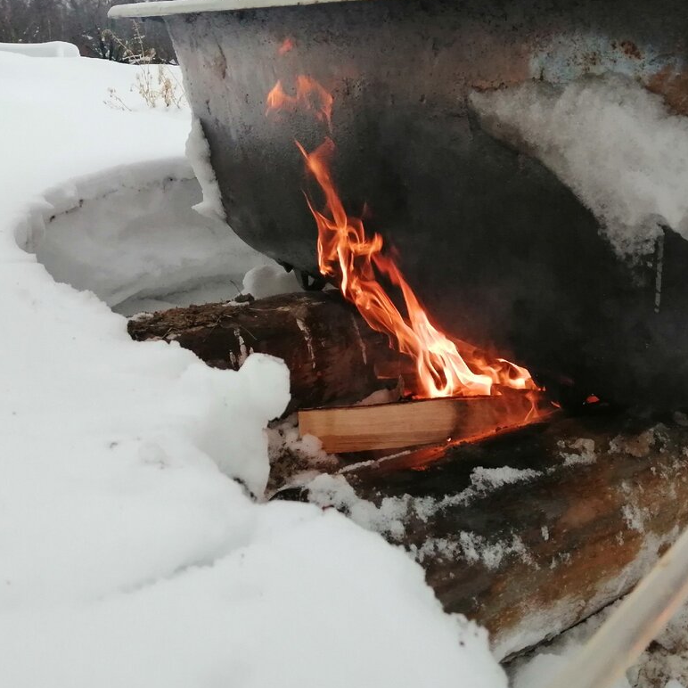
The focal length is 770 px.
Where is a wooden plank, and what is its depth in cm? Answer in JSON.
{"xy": [417, 420], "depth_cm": 105.8}
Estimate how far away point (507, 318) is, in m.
1.029
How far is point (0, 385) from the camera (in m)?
0.855
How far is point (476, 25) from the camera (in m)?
0.887
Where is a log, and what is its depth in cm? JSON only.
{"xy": [582, 502], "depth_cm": 88.0}
